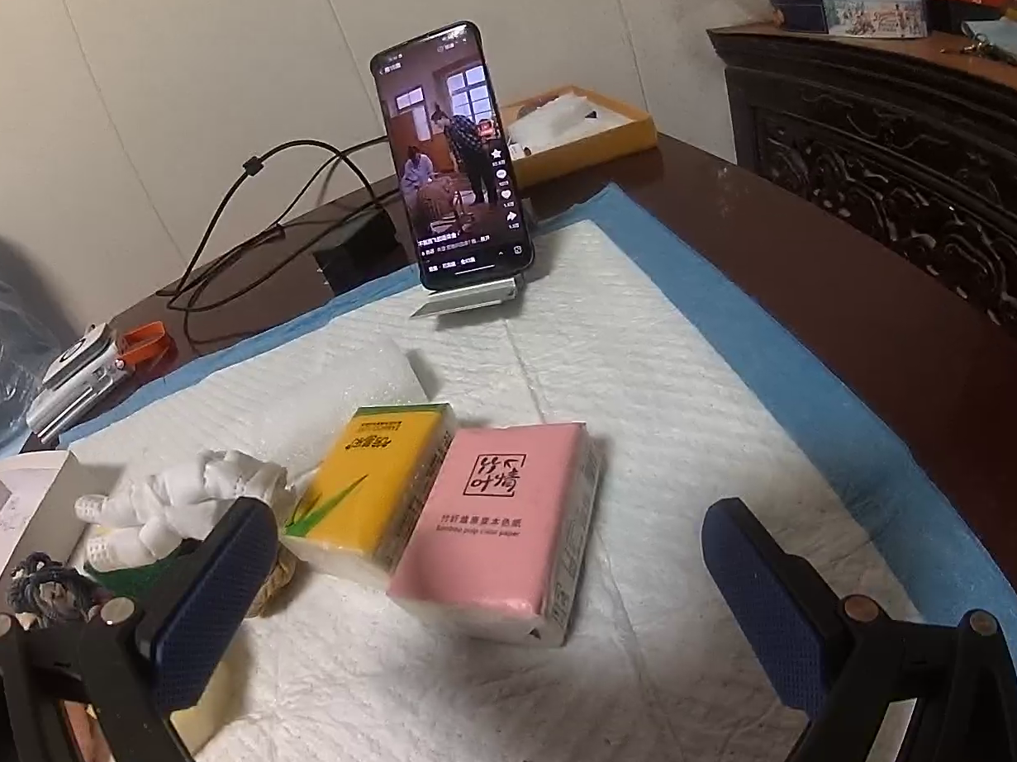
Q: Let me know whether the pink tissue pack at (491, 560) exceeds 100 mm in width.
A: No
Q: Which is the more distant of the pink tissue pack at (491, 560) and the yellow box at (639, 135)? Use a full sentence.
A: Ranking the pink tissue pack at (491, 560) and the yellow box at (639, 135) by depth, the farther comes out as the yellow box.
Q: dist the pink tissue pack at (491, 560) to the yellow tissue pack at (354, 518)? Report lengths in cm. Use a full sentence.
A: Between the pink tissue pack at (491, 560) and the yellow tissue pack at (354, 518), the distance is 5.5 cm.
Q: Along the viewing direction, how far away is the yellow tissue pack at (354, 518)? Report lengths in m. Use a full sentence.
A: Seen from the camera, the yellow tissue pack at (354, 518) lies at a depth of 0.165 m.
